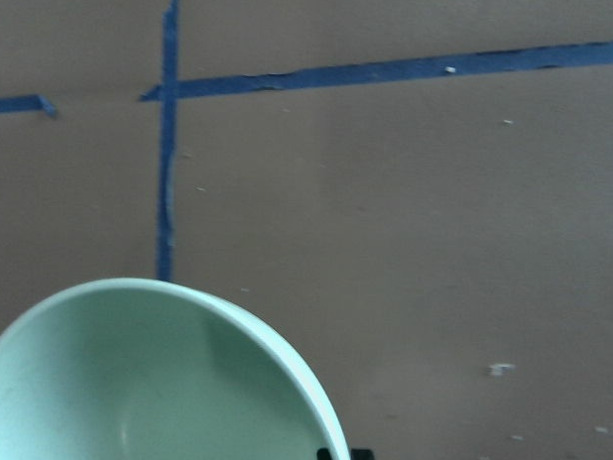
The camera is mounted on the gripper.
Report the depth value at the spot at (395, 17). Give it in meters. 0.220 meters
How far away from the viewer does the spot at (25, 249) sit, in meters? 0.276 meters
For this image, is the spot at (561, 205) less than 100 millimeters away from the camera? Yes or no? no
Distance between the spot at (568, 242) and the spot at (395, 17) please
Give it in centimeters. 13.0 centimeters
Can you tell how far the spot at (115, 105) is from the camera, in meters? 0.263 meters
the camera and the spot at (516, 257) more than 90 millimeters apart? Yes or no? yes
